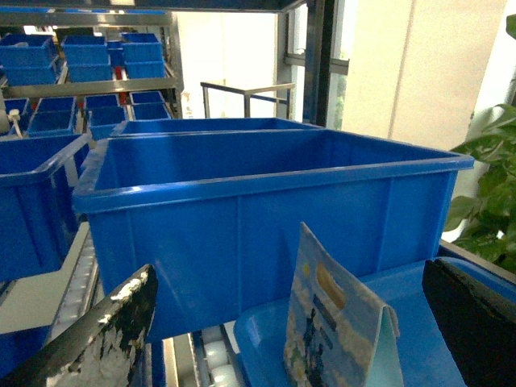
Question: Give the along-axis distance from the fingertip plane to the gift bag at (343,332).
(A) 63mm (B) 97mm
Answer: (A)

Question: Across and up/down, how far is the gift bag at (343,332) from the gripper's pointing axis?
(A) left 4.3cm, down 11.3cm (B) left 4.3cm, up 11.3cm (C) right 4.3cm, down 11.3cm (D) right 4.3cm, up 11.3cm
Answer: (C)

